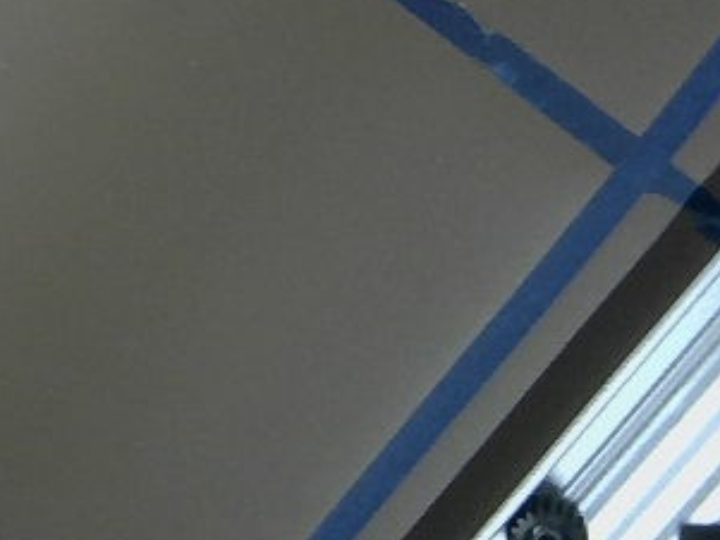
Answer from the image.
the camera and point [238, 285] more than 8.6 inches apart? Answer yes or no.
yes

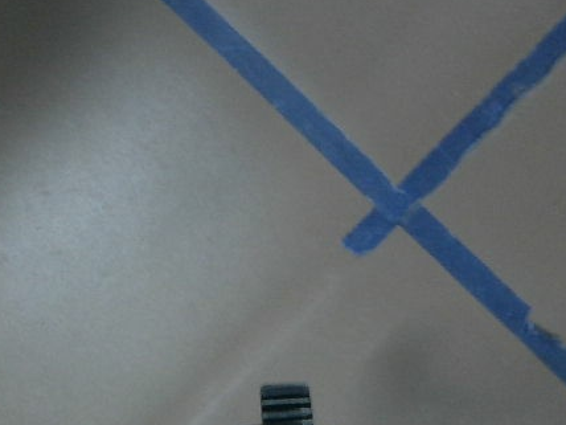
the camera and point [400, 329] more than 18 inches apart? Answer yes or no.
no

